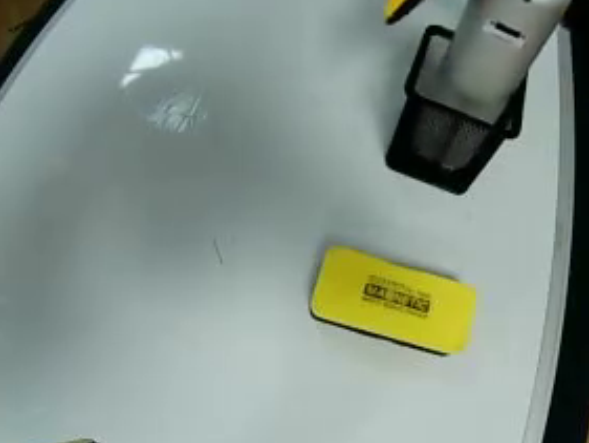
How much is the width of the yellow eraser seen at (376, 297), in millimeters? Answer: 48
